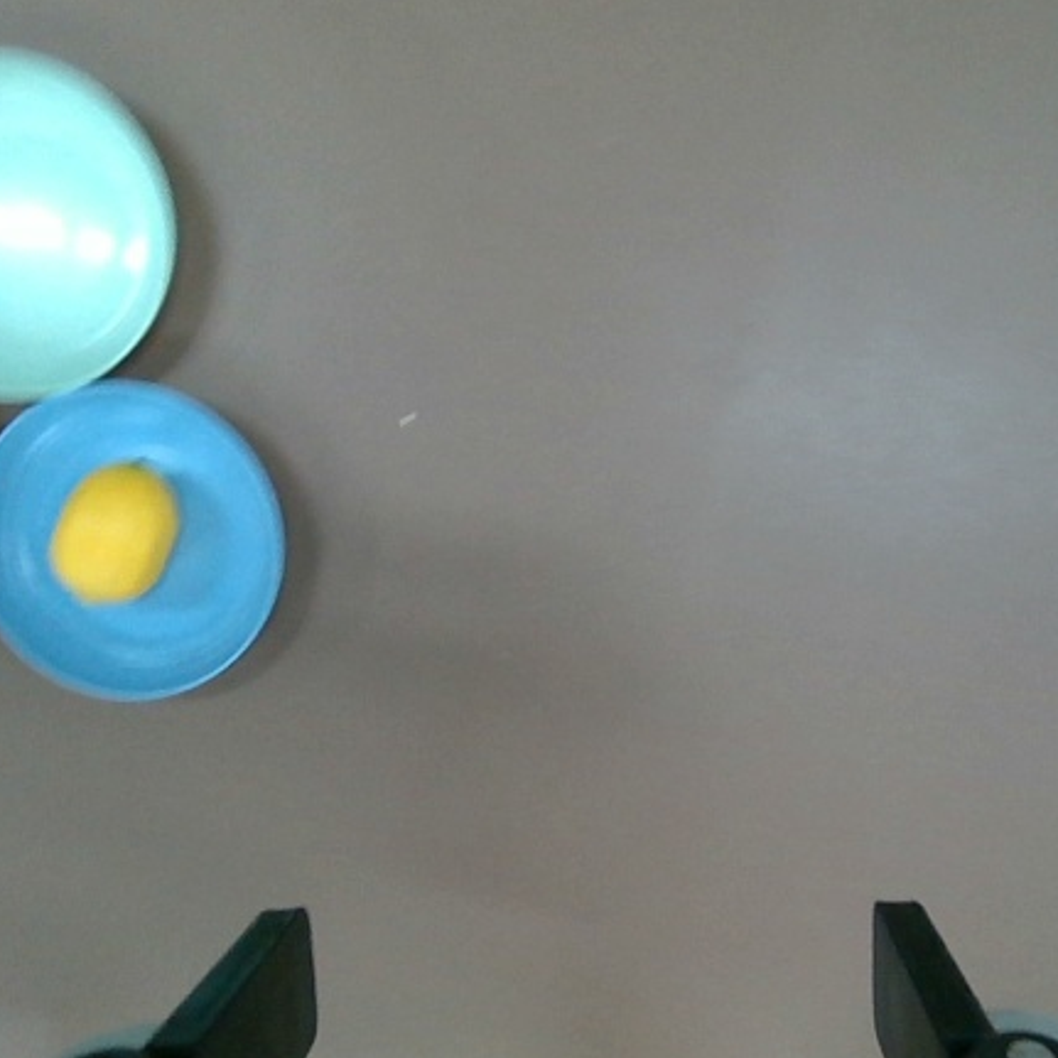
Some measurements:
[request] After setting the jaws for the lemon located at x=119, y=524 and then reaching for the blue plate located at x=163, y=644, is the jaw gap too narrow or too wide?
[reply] too narrow
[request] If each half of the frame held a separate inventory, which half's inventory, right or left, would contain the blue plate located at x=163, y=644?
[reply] left
